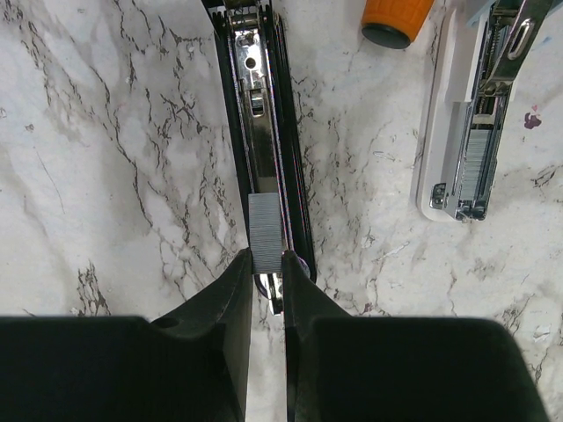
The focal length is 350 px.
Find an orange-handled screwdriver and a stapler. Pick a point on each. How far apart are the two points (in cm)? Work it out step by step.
Orange-handled screwdriver: at (391, 22), depth ≈ 13.7 cm
Stapler: at (487, 39), depth ≈ 13.6 cm
Offset in the image plane ≈ 3.9 cm
Depth offset = 13.7 - 13.6 = 0.1 cm
Total distance = √(offset in the image plane² + depth offset²) = √(3.9² + 0.1²) = 3.9 cm
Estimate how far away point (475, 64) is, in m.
0.141
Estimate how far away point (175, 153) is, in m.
0.181
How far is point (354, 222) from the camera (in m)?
0.196
